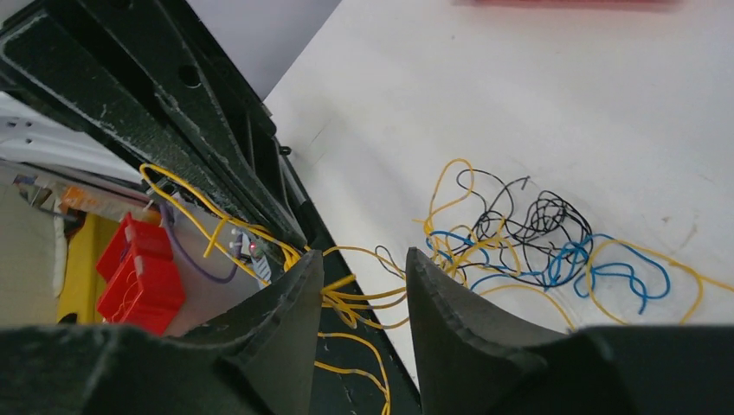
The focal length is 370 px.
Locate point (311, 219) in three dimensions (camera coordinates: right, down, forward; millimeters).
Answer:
(-75, 11, 499)

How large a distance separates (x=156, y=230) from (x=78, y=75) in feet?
2.230

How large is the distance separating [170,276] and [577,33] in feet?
2.232

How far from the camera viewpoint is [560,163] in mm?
317

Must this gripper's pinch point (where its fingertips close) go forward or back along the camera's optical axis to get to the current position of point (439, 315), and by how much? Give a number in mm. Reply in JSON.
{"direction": "back", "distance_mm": 68}

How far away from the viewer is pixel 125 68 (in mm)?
144

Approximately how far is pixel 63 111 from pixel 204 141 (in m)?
0.057

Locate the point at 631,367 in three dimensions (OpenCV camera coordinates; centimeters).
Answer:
(2.2, 1.3, 3.0)

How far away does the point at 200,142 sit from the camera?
0.499ft

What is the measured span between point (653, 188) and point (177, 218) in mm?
777

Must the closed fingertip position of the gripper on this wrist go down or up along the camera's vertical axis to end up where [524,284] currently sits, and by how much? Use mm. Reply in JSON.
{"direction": "down", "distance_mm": 42}

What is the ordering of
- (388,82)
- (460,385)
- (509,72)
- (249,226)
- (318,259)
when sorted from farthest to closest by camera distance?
1. (388,82)
2. (509,72)
3. (249,226)
4. (318,259)
5. (460,385)

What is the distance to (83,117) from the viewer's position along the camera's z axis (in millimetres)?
154

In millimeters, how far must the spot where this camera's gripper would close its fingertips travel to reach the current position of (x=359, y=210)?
299

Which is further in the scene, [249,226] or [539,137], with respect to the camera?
[539,137]

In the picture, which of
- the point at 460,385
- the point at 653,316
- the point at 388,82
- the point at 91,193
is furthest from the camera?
the point at 91,193

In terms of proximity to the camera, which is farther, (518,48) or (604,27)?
(518,48)

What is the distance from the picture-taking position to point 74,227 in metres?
2.744

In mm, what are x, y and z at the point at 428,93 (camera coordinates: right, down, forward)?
(72, -138, 439)

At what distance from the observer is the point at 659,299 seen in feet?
0.809

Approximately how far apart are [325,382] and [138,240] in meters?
0.472

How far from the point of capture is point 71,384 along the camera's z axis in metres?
0.030

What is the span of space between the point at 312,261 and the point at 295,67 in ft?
2.023

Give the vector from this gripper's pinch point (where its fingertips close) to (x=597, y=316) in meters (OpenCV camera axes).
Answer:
(0.166, 0.057, 0.116)

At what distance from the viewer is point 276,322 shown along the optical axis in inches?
3.05

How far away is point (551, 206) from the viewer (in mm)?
310
